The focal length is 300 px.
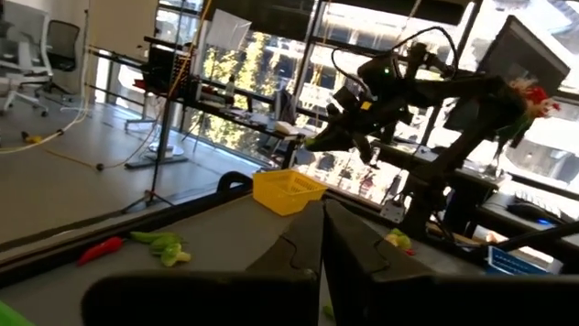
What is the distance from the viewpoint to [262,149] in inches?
136.58

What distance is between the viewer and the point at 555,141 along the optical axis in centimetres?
275.8

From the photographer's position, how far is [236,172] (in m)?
0.669

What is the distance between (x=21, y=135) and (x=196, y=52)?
1919mm

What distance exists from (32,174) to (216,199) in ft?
7.570

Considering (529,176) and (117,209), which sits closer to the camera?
(117,209)

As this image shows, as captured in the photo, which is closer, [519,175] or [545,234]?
[545,234]

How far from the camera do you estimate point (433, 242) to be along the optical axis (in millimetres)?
669

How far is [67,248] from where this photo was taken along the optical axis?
330 millimetres

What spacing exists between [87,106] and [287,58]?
8.677ft

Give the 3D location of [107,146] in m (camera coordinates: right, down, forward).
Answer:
(-1.819, -0.160, 2.963)

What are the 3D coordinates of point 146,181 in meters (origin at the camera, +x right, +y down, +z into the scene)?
(-1.215, 0.160, 2.513)

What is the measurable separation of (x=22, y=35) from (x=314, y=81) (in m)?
3.216

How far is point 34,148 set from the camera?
8.298 feet

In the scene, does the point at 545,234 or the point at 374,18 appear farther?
the point at 374,18

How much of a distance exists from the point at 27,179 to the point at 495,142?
2.714m

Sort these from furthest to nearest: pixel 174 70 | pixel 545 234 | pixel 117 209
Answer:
pixel 174 70, pixel 117 209, pixel 545 234

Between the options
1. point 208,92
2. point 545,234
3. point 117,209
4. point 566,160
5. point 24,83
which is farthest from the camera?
point 24,83

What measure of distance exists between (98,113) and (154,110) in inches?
30.41

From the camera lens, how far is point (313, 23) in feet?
10.725

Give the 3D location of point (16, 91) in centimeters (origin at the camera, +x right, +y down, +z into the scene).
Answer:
(-314.2, -82.5, 341.3)

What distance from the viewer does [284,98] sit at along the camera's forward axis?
3.154 m

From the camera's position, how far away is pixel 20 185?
1.960 metres
